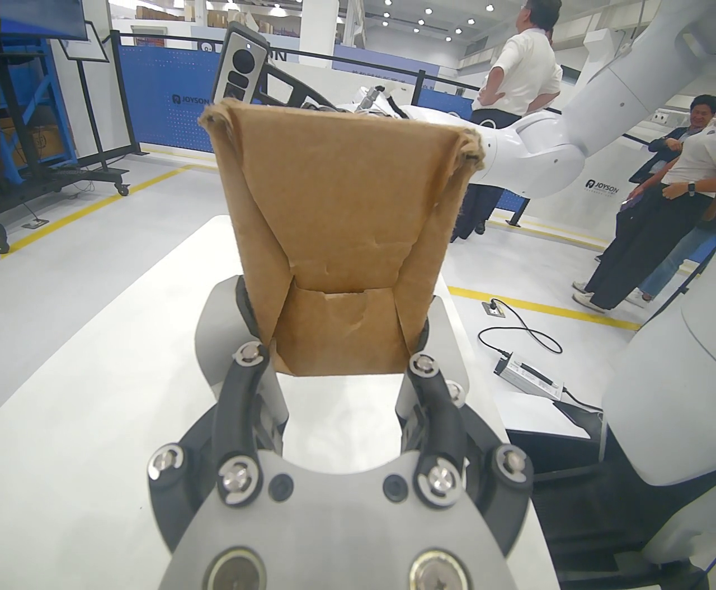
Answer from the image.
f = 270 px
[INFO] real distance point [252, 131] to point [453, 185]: 0.058 metres.
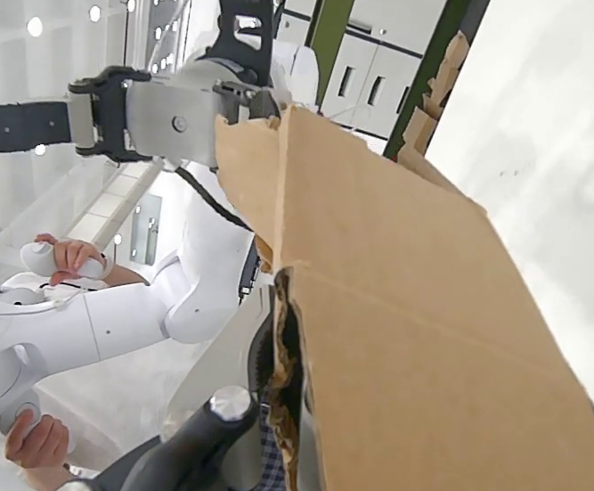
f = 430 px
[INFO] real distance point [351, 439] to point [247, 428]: 0.028 metres.
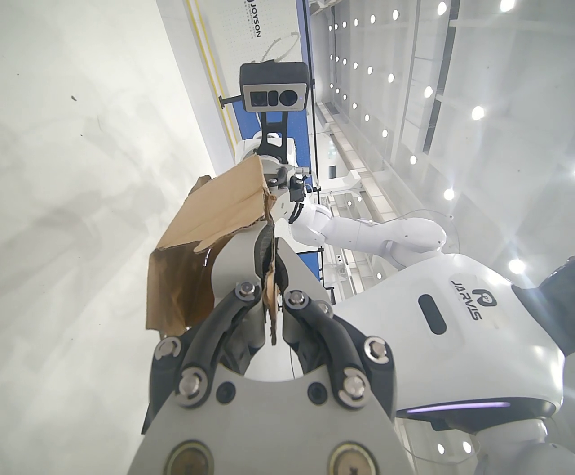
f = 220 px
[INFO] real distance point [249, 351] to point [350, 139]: 8.185 metres.
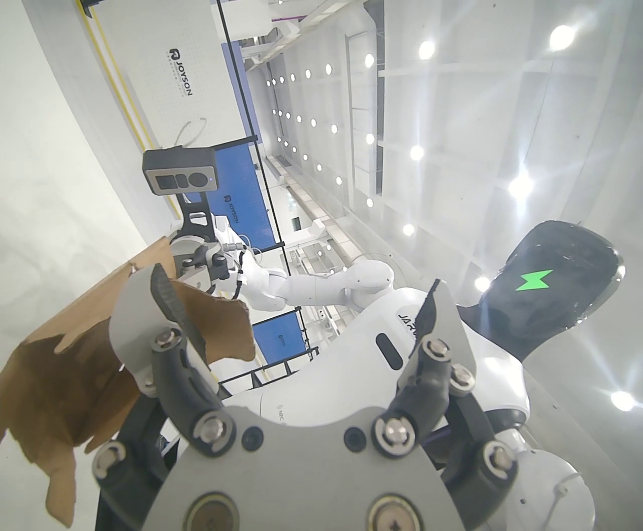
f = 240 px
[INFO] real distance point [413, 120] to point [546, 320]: 5.168 metres.
